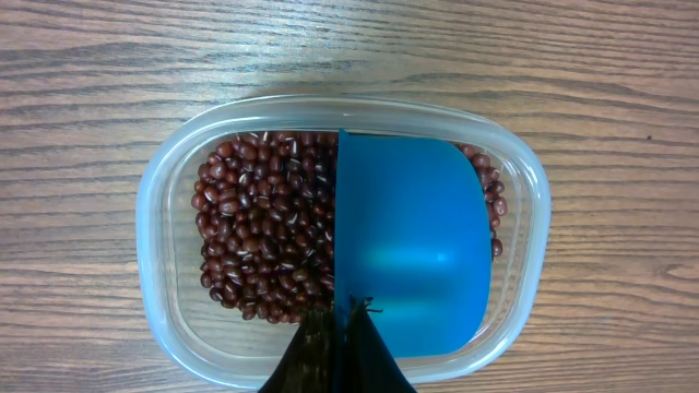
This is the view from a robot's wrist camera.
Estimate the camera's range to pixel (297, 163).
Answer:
The depth is 140 mm.
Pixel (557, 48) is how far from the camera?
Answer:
Roughly 197 mm from the viewpoint.
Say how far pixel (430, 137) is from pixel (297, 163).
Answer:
It's about 52 mm.
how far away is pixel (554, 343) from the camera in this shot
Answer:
The camera is 260 mm from pixel (554, 343).
